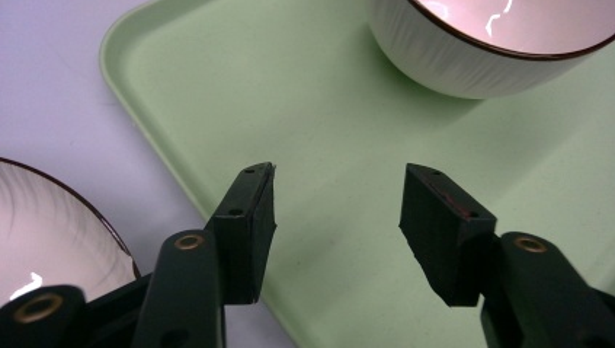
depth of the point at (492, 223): 0.074 meters
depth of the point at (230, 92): 0.236 meters
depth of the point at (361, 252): 0.211 meters
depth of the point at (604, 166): 0.271 meters
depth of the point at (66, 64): 0.218 meters
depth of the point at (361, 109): 0.256 meters
